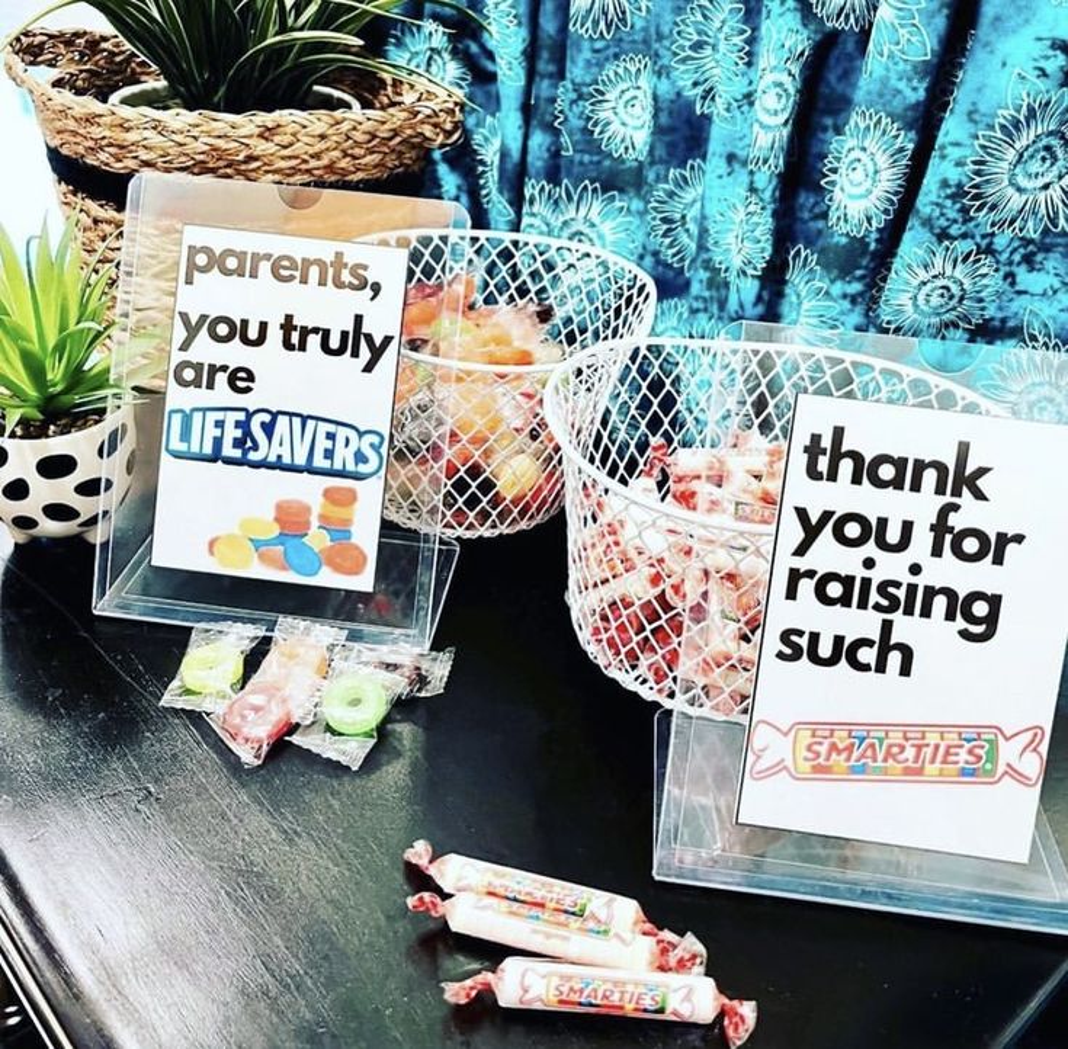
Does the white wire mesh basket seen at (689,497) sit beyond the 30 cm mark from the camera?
Yes

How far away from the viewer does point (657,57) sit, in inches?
~28.7 in

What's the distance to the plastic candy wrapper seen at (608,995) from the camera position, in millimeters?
~527 mm

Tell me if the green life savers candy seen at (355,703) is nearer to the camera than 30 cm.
No

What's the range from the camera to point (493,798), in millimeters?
~600 mm

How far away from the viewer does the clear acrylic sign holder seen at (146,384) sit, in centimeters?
~66.8 cm

